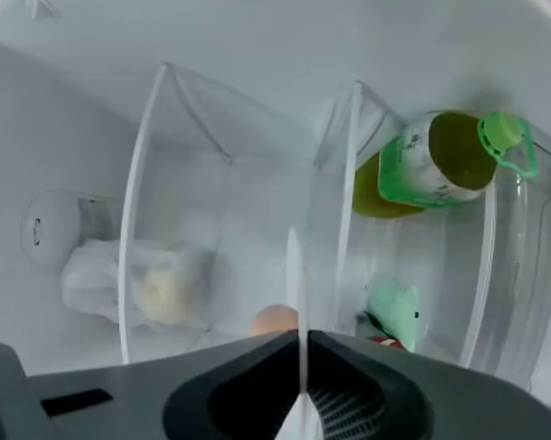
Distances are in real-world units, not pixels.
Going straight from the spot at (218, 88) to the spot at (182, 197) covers 29.4 centimetres.
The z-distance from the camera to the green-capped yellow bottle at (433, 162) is 16.4 centimetres.
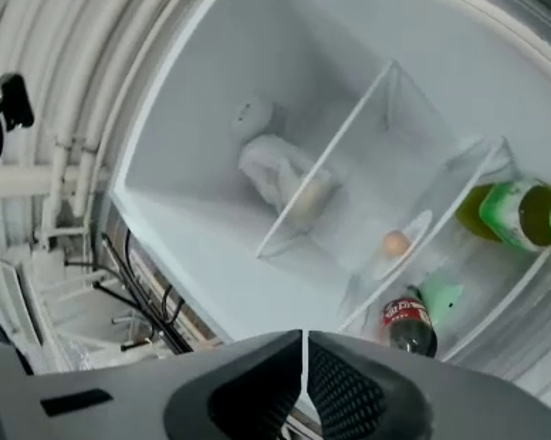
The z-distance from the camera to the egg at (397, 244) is 30.1 centimetres.
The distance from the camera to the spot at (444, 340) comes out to 43.3 centimetres.
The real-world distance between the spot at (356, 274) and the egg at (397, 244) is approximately 27.8 centimetres.
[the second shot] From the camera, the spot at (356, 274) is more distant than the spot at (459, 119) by 30.0 centimetres.
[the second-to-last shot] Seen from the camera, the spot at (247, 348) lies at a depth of 8.6 centimetres.
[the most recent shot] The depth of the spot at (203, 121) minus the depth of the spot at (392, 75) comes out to 8.2 centimetres.
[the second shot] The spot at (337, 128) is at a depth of 56.9 centimetres.
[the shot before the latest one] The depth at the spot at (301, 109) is 25.6 centimetres.
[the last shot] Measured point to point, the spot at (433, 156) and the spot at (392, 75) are 27.8 centimetres apart.
